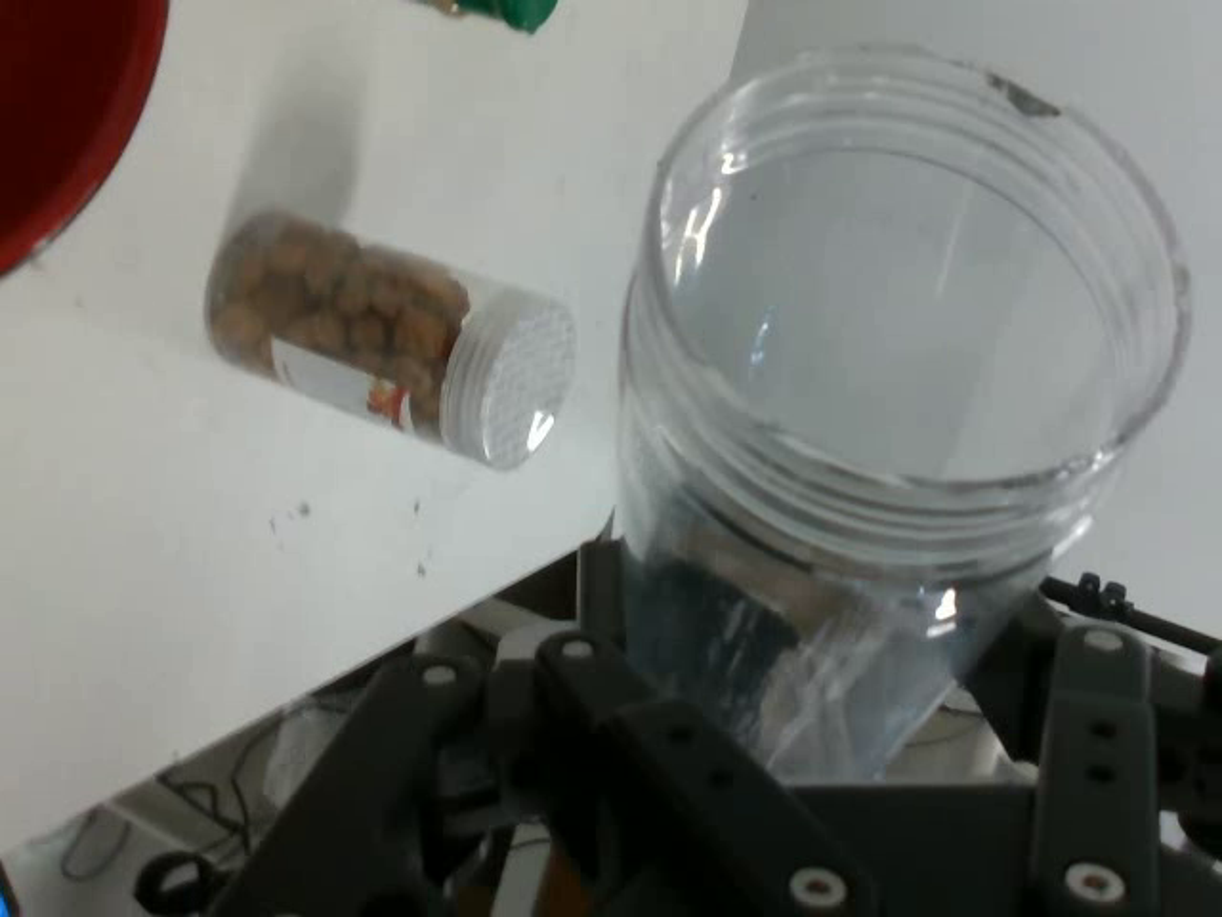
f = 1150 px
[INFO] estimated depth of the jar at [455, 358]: 0.39 m.
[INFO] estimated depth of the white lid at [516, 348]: 0.39 m.
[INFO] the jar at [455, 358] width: 0.06 m.
